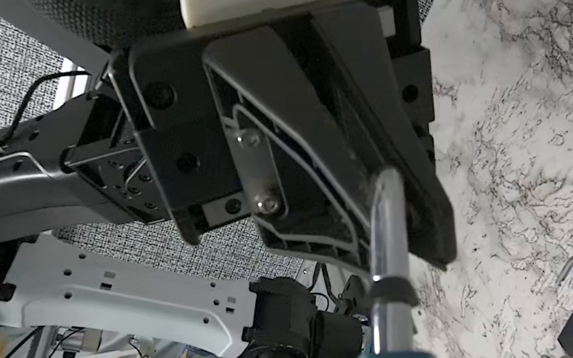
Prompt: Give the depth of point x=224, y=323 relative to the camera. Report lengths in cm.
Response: approx. 46.4cm

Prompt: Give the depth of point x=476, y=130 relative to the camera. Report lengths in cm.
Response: approx. 45.0cm

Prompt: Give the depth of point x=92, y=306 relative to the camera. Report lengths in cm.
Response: approx. 44.5cm

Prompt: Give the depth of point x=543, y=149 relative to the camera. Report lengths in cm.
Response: approx. 34.8cm

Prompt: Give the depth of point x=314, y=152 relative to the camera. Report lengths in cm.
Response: approx. 11.2cm

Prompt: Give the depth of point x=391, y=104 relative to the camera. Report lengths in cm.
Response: approx. 11.7cm

